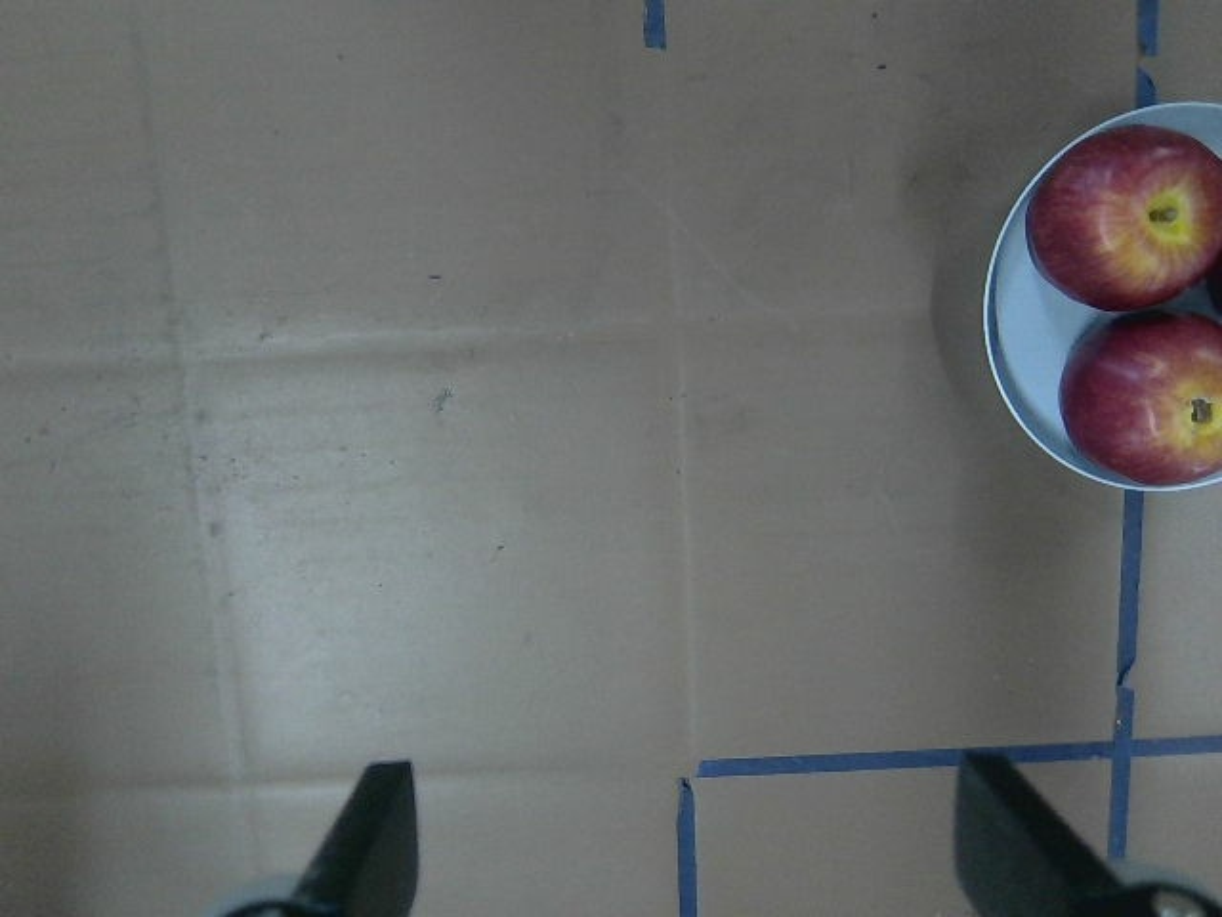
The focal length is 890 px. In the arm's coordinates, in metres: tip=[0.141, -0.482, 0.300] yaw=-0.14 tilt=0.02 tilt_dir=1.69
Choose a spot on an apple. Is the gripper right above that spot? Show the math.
Apple: at (1127, 211)
Going straight down, the gripper lands at: (645, 521)
Gap right in the picture ≈ 0.202 m
Gap up in the picture ≈ 0.138 m
Picture right, in the arm's axes = (cos(yaw), sin(yaw)) = (cos(-0.14), sin(-0.14)) = (0.990, -0.140)
Picture up, in the arm's axes = (-sin(yaw), cos(yaw)) = (0.140, 0.990)
Move = gap right × picture right + gap up × picture up = 0.202 × (0.990, -0.140) + 0.138 × (0.140, 0.990) = (0.219, 0.108) m
New position = tip + move = (0.141, -0.482) + (0.219, 0.108) = (0.360, -0.374) m
Length of the move = √(0.219² + 0.108²) = 0.244 m
Lined up (within 0.02 m)? 0.244 ≥ 0.02, so no
